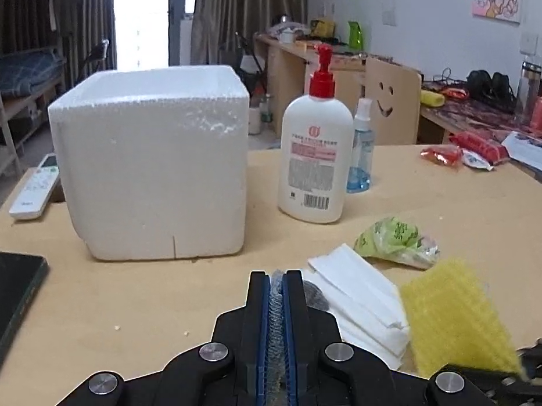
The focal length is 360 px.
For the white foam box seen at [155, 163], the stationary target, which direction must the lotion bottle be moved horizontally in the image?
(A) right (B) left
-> B
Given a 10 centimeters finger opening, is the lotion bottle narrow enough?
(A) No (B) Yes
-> B
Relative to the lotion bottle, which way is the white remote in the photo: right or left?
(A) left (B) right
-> A
